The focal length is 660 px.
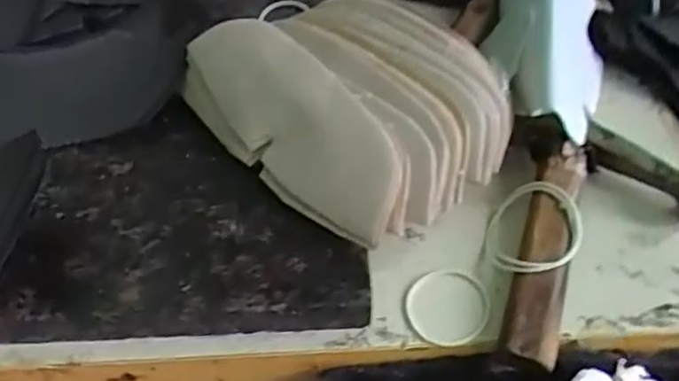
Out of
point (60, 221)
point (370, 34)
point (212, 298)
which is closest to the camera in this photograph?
point (212, 298)

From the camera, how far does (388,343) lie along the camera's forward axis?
1.062ft

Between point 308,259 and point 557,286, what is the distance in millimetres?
123

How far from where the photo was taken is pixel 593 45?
1.519 ft

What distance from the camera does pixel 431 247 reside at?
36.4 centimetres

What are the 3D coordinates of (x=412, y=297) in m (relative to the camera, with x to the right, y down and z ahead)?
(0.038, 0.055, 0.342)

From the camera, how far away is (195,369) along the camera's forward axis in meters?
0.328

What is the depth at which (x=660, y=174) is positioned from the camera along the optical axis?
1.210ft

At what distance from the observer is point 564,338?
1.063ft

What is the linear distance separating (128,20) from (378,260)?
0.227 m

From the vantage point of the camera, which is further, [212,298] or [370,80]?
[370,80]

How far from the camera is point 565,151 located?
1.243ft

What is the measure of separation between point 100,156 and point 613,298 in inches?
11.35

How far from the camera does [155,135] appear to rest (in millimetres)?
384

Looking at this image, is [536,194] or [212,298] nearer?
[212,298]

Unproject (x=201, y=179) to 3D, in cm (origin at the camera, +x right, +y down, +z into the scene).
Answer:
(-7.6, -0.6, 36.9)

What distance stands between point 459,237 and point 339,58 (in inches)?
4.79

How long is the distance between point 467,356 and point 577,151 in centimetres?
13.7

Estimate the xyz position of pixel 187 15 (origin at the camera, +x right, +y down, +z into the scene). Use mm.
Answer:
(-106, -123, 465)

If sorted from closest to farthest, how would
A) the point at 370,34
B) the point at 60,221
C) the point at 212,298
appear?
the point at 212,298 < the point at 60,221 < the point at 370,34

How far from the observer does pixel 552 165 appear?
0.372m

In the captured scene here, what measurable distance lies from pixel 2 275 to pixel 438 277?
218 mm

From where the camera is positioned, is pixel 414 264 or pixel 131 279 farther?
pixel 414 264
